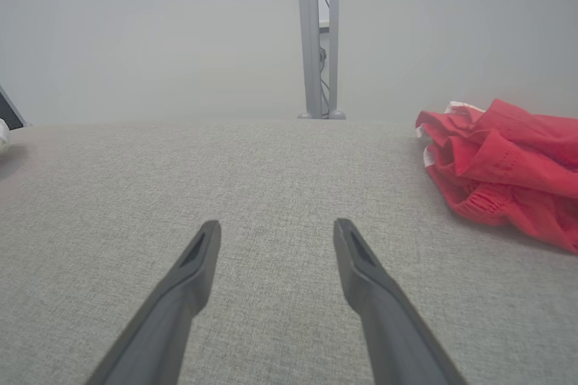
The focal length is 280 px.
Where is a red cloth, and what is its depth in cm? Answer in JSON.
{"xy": [534, 171], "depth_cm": 13.9}
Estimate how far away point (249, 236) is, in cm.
19.3
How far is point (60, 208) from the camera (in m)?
0.250
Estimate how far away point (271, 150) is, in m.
0.287
